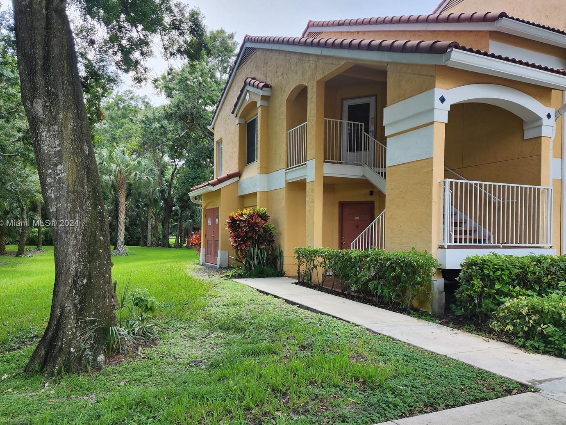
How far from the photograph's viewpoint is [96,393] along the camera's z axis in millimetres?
3697

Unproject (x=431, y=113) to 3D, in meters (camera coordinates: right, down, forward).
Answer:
(2.75, -1.82, 7.35)

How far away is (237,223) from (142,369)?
28.6ft

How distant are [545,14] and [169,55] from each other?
1077cm

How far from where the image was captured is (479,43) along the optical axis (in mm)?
9527

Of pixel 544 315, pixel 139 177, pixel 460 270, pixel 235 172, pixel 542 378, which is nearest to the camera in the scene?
pixel 542 378

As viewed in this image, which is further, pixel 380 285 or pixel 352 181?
pixel 352 181

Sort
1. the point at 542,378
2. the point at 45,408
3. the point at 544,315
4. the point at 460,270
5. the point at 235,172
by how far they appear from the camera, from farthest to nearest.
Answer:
the point at 235,172, the point at 460,270, the point at 544,315, the point at 542,378, the point at 45,408

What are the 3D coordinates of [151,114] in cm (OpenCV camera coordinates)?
(-895, -662, 2658)

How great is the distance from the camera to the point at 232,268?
14.9 m

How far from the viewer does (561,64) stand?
10326 mm

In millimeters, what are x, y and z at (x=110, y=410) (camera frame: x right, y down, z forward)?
(-1459, 1665, 3218)

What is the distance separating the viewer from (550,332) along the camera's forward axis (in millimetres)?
5182

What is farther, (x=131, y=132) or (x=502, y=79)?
(x=131, y=132)

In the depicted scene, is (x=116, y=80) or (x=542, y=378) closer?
(x=542, y=378)

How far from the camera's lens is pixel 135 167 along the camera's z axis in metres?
26.6

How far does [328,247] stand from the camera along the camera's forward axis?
1292cm

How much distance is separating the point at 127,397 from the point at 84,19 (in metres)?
7.99

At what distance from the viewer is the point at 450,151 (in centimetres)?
1124

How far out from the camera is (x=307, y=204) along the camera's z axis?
1153 centimetres

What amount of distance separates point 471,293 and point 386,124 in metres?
3.94

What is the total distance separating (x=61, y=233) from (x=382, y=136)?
10.4m

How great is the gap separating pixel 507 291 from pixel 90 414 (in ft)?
19.7
